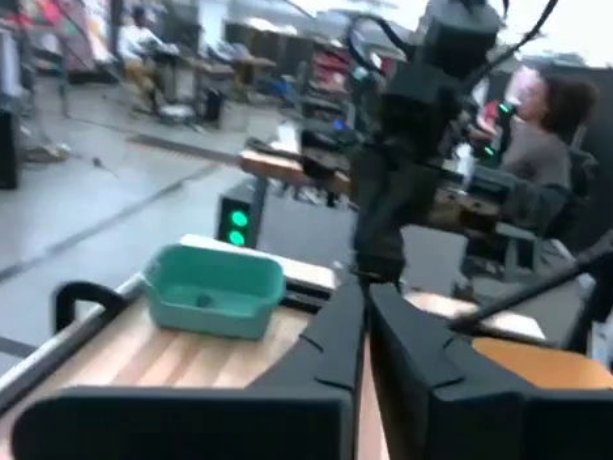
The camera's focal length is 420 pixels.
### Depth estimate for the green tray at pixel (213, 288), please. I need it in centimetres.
74.7 cm

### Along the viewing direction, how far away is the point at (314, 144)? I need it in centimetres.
38.2 cm

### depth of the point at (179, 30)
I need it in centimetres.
537.5 cm

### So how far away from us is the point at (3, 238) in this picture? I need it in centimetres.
256.8 cm

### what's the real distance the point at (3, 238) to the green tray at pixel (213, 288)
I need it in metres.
2.436 m

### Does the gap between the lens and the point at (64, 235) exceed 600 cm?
No

